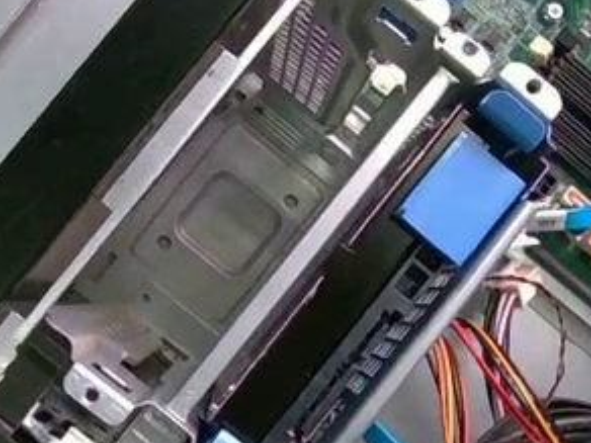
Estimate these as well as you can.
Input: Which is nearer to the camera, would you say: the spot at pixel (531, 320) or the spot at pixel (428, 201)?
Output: The spot at pixel (428, 201).
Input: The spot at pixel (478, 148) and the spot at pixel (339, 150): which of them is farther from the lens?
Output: The spot at pixel (339, 150).
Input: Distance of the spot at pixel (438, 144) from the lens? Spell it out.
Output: Twenty centimetres.
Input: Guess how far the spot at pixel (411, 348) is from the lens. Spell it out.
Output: Twenty centimetres.
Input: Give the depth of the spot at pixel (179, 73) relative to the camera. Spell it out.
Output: Eighteen centimetres.
